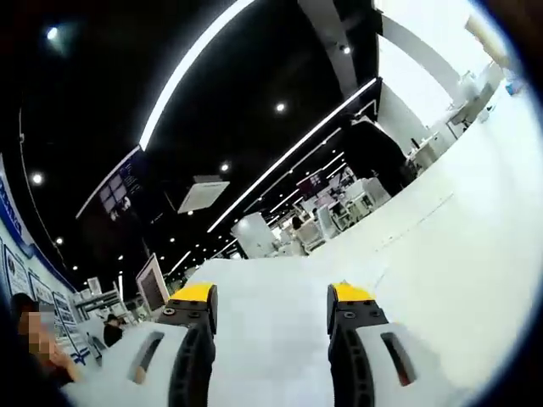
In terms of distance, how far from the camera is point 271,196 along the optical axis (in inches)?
203.12

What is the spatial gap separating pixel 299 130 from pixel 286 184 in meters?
1.698

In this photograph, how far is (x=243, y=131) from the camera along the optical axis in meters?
3.066

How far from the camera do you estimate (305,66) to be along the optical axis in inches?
90.04

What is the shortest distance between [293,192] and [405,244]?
477.0cm

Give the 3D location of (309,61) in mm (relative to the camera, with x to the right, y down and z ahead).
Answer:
(623, -2399, 2202)

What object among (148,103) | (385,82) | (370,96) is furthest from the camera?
(370,96)

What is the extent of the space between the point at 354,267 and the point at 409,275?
227 millimetres

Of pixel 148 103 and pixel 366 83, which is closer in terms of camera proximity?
pixel 148 103

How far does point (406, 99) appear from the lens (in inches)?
101.12

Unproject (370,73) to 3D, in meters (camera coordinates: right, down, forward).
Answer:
(2.337, -3.142, 2.870)

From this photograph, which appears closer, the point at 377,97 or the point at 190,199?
the point at 190,199

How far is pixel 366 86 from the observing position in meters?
3.146

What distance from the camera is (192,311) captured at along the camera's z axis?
0.225 ft

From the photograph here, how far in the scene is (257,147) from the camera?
371.2 cm

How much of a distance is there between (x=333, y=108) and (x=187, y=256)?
18.251 ft

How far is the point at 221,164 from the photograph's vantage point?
349.5 centimetres
